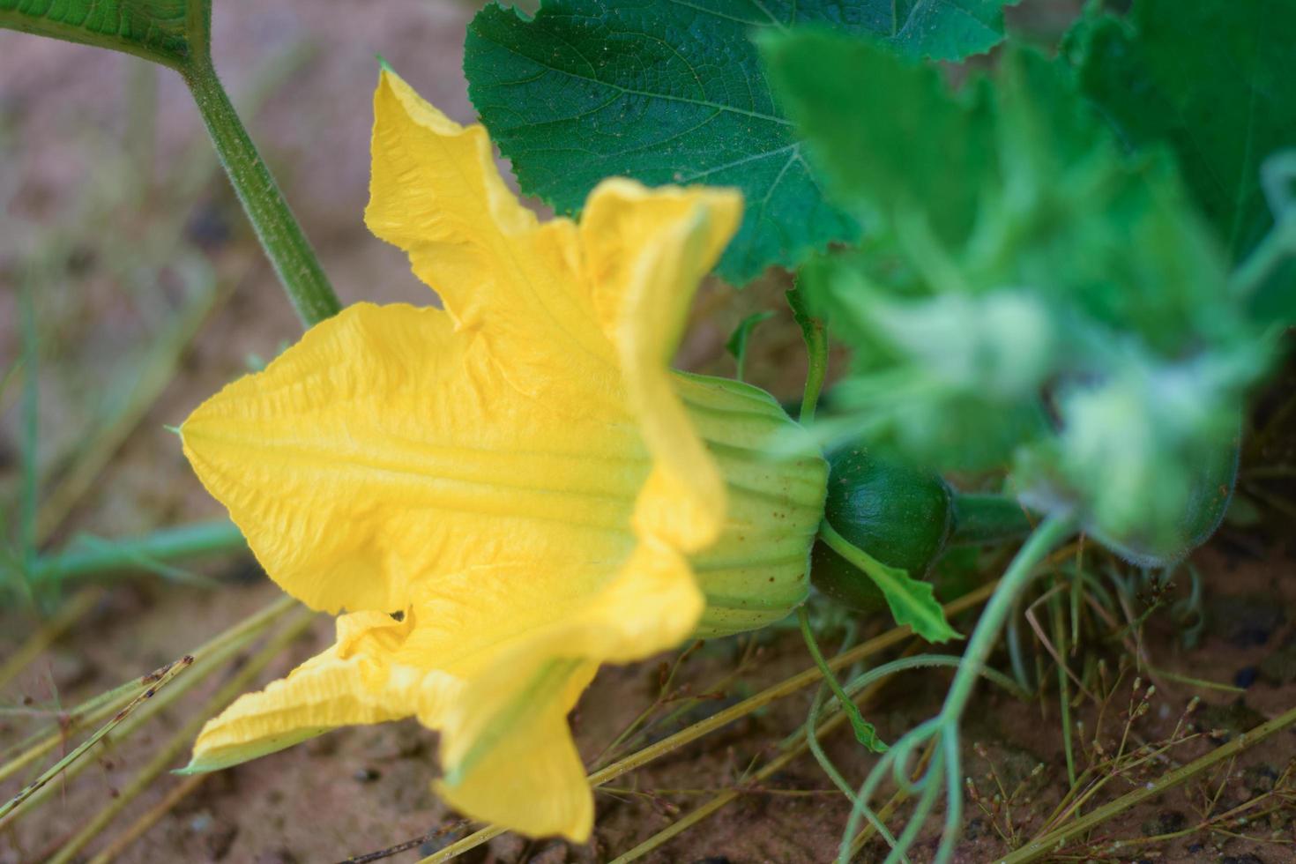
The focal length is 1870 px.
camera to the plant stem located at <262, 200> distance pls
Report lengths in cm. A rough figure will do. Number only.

40

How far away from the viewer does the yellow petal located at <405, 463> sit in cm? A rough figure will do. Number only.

36

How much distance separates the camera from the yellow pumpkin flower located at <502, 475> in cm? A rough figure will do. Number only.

36

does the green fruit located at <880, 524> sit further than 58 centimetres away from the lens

No

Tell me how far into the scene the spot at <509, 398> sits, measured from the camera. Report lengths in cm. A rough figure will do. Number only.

36

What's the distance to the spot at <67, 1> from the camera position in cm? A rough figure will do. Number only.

38

